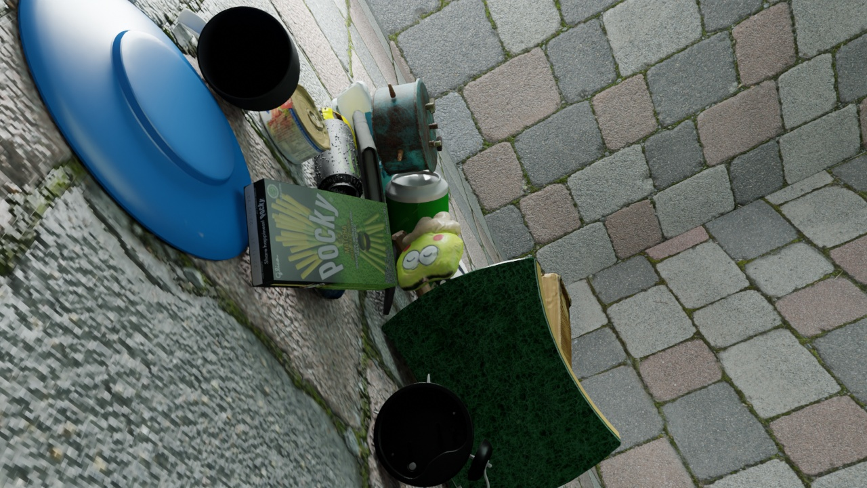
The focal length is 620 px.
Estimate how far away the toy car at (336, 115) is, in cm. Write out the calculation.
Opposite edges: (320, 108), (355, 143)
Real size ≈ 7.2 cm
Size in pixels = √((355 - 320)² + (143 - 108)²) = 49 px
Distance from the camera = focal length × real size / size in pixels = 620 × 7.2 / 49 = 91.1 cm
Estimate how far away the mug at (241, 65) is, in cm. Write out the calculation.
Opposite edges: (247, 6), (247, 110)
Real size ≈ 9.8 cm
Size in pixels = 110 - 6 = 104 px
Distance from the camera = focal length × real size / size in pixels = 620 × 9.8 / 104 = 58.4 cm
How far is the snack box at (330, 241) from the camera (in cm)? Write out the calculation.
Opposite edges: (247, 236), (390, 236)
Real size ≈ 12.3 cm
Size in pixels = 390 - 247 = 143 px
Distance from the camera = focal length × real size / size in pixels = 620 × 12.3 / 143 = 53.3 cm
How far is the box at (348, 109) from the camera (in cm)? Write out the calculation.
Opposite edges: (340, 92), (390, 180)
Real size ≈ 16.4 cm
Size in pixels = √((390 - 340)² + (180 - 92)²) = 101 px
Distance from the camera = focal length × real size / size in pixels = 620 × 16.4 / 101 = 100.7 cm
